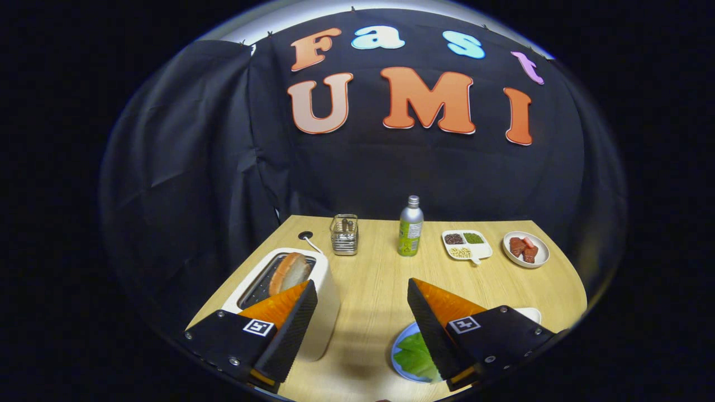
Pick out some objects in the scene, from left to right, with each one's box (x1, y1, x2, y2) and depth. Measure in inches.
1. white divided dish: [222, 248, 340, 361]; 8.4 in
2. bread slice: [269, 252, 312, 296]; 8.1 in
3. orange letter: [288, 73, 353, 134]; 27.0 in
4. metal wire basket: [330, 214, 359, 255]; 20.3 in
5. orange letter: [381, 67, 475, 134]; 18.8 in
6. green silver bottle: [398, 195, 424, 256]; 17.7 in
7. white divided dish: [441, 229, 493, 265]; 18.3 in

